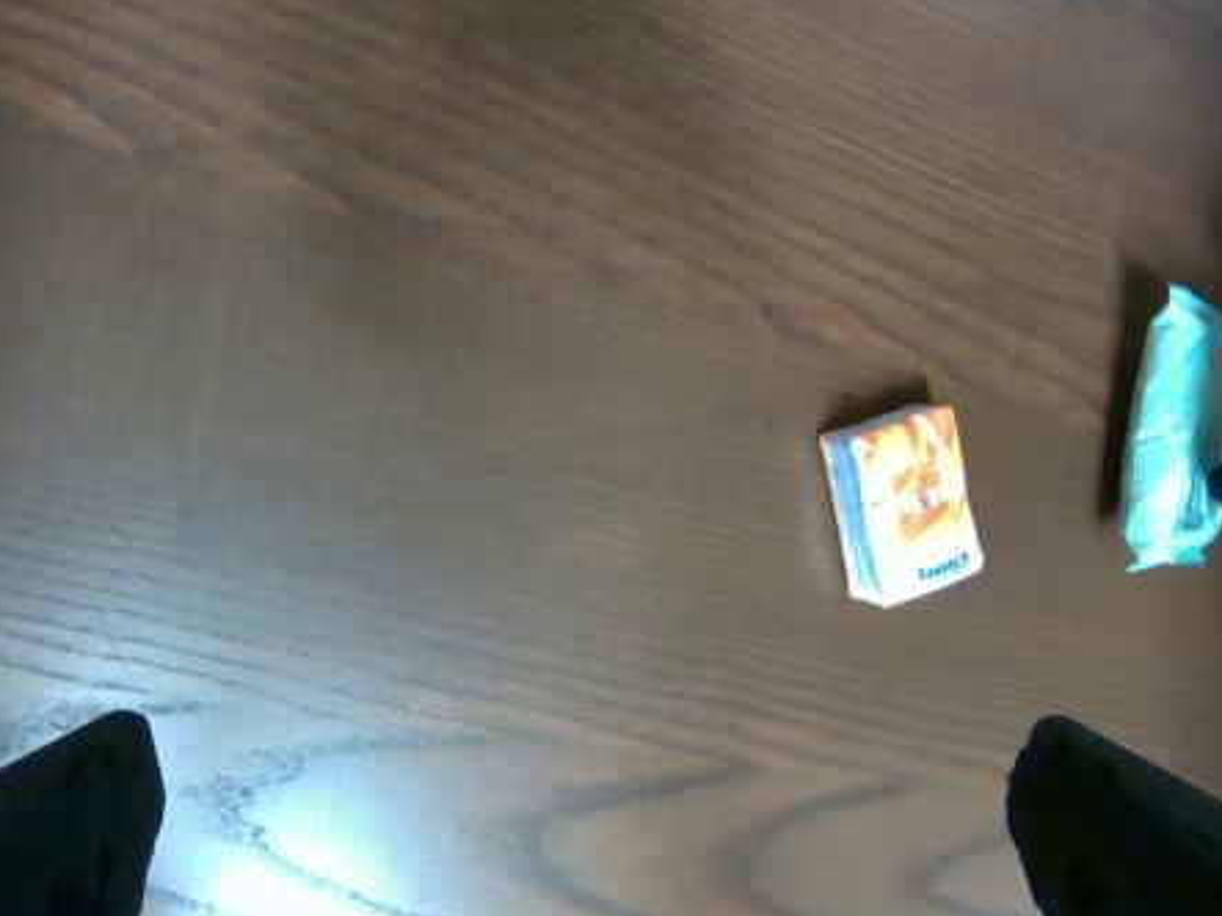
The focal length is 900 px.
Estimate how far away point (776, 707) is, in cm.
38.4
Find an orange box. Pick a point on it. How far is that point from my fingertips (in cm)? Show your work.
Where the fingertips would meet: at (572, 766), depth ≈ 9.5 cm
Orange box: at (895, 462), depth ≈ 36.2 cm
Ahead = object depth - fingertip depth = 36.2 - 9.5 = 26.7 cm
Right of the fingertips ≈ 12.8 cm
Down from the fingertips ≈ -2.8 cm
Total distance = √(ahead² + right² + down²) = √(26.7² + 12.8² + (-2.8)²) = 29.7 cm
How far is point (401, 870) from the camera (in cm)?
33.8
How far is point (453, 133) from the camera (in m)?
0.332
